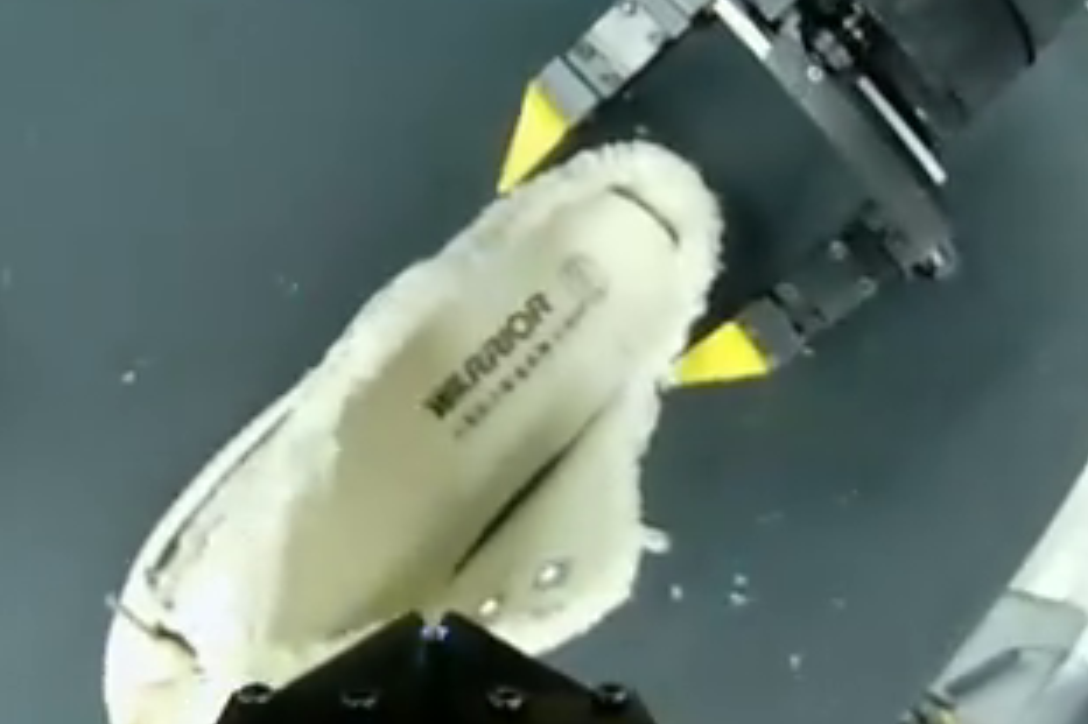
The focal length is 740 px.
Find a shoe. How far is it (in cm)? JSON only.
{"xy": [516, 435], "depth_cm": 23.3}
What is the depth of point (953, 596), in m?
0.24
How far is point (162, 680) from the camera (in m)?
0.19
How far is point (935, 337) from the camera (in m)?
0.25
